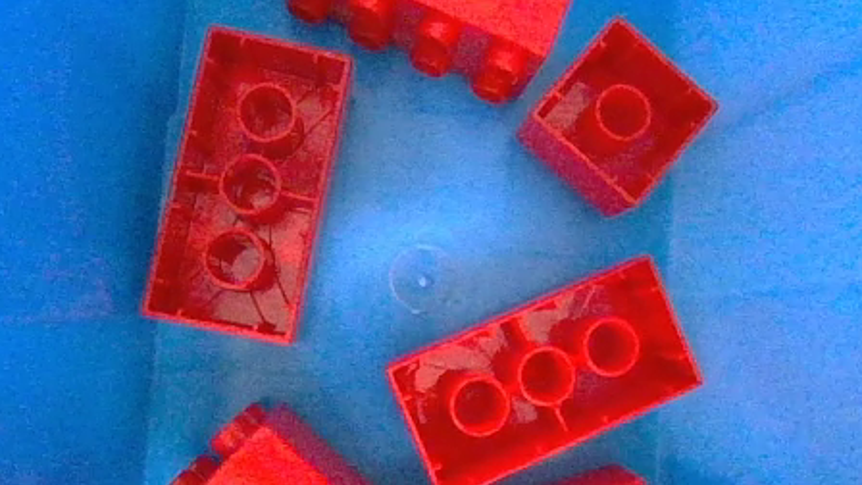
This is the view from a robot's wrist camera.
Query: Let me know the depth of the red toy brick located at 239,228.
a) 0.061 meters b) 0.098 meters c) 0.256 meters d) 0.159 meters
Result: d) 0.159 meters
